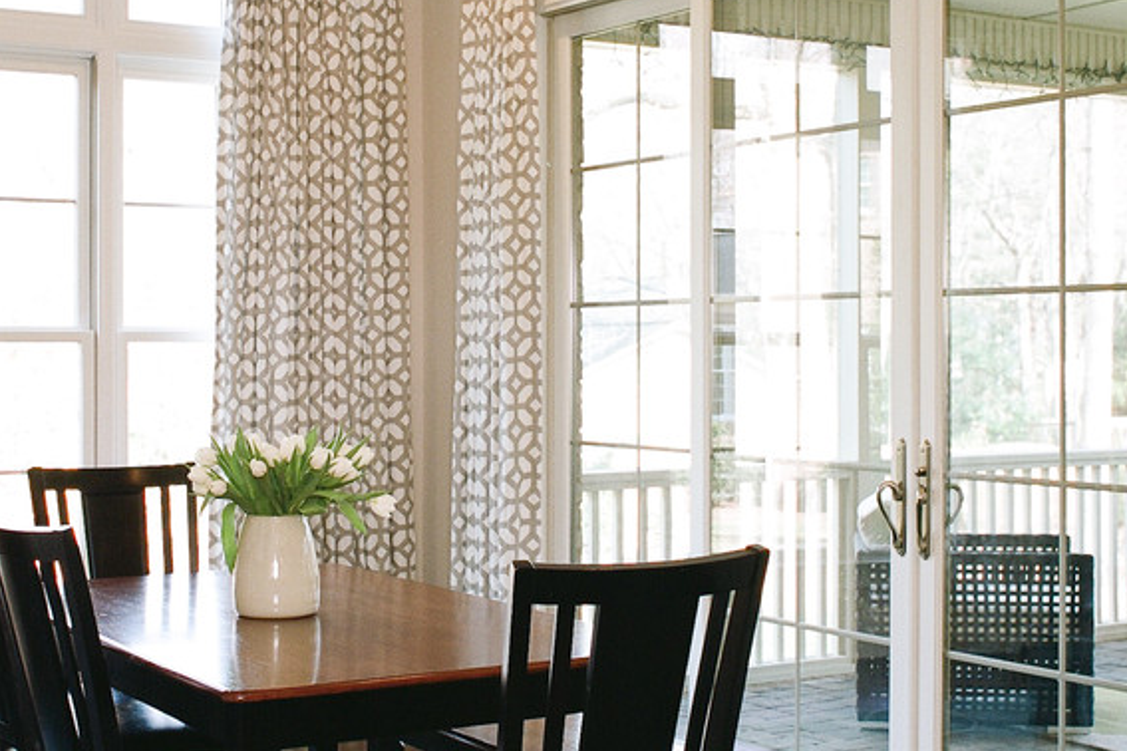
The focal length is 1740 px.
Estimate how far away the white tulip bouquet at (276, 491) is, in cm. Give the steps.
Edge pixels: (196, 495), (372, 449)
Physical size ≈ 34.9 cm
Size in pixels = √((372 - 196)² + (495 - 449)²) = 182 px
Depth = focal length · physical size / size in pixels = 1740 · 34.9 / 182 = 333.7 cm
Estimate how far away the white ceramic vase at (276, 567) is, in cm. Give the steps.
Edge pixels: (276, 516), (276, 619)
Physical size ≈ 20.1 cm
Size in pixels = 619 - 516 = 103 px
Depth = focal length · physical size / size in pixels = 1740 · 20.1 / 103 = 339.6 cm
